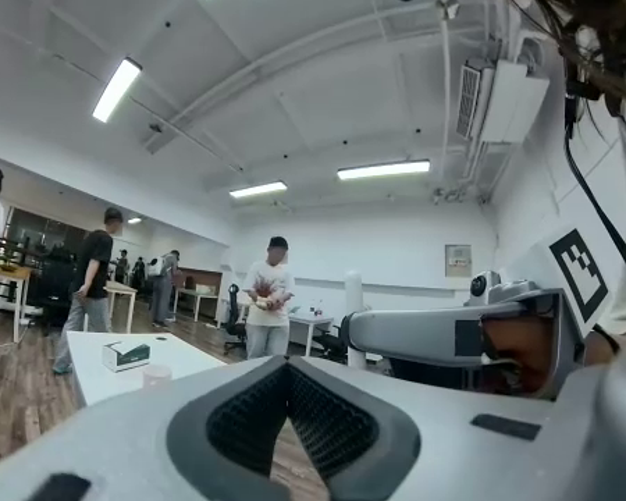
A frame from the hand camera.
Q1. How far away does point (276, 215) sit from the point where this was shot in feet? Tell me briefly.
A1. I'd estimate 16.5 feet.

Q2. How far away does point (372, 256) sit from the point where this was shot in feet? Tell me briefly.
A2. I'd estimate 12.9 feet.

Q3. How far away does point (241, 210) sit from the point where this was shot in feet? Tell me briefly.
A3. I'd estimate 17.7 feet.

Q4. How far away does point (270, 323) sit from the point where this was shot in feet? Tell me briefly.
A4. I'd estimate 6.2 feet.

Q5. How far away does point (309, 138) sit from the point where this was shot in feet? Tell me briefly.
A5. I'd estimate 10.0 feet.

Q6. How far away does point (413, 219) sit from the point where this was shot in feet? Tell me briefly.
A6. I'd estimate 12.4 feet.

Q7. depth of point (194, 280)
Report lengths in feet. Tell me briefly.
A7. The depth is 18.2 feet.

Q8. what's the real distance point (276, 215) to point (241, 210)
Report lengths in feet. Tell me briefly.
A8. My estimate is 3.7 feet.

